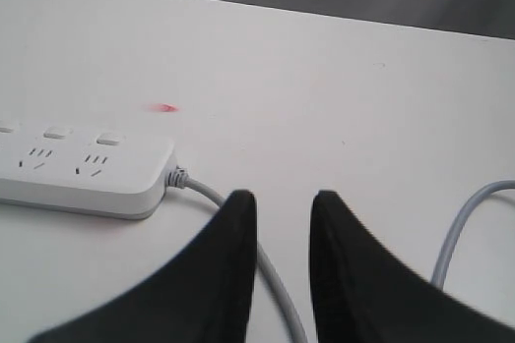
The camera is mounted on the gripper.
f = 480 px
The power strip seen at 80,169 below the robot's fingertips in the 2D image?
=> No.
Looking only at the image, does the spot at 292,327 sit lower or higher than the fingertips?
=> In the image, the spot at 292,327 appears lower than the fingertips.
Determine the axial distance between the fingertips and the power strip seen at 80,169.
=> Approx. 21.6 centimeters.
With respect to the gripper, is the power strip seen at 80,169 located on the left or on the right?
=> Left, that's it.
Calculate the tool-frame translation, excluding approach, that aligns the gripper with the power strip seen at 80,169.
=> Go 14.1 centimeters left and 8.6 centimeters down.
